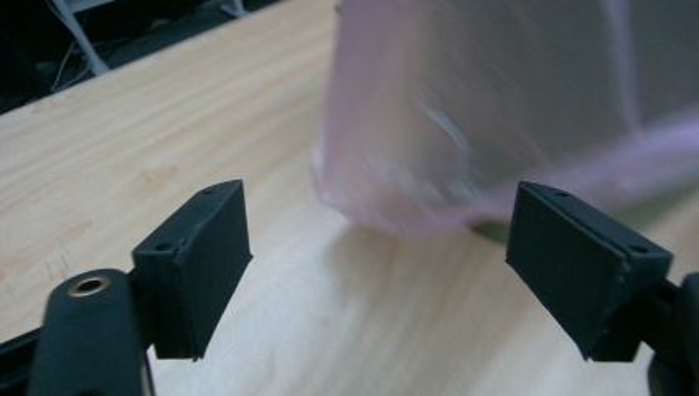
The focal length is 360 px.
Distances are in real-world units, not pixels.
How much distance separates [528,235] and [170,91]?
349 mm

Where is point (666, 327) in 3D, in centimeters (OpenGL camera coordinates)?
(5.7, -2.3, -6.4)

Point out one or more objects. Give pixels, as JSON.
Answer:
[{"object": "blurred bag", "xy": [497, 108]}]

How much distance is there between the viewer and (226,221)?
86mm

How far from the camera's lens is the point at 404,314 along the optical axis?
0.20m

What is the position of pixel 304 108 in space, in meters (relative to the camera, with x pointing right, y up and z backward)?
(-0.040, 0.080, -0.316)

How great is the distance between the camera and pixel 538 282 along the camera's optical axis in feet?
0.30

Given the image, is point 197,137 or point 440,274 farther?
point 197,137

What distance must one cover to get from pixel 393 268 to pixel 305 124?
0.492 feet

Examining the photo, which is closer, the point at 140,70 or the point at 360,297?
the point at 360,297

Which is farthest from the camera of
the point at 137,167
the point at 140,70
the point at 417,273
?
the point at 140,70

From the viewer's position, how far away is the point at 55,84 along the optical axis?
1.50 m

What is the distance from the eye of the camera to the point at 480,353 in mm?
181

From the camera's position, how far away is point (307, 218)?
0.24 m

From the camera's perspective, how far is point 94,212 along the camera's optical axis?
0.25 meters

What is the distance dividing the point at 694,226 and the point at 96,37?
7.145 feet

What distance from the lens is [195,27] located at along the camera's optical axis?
6.153 feet

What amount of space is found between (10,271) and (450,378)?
26.6cm
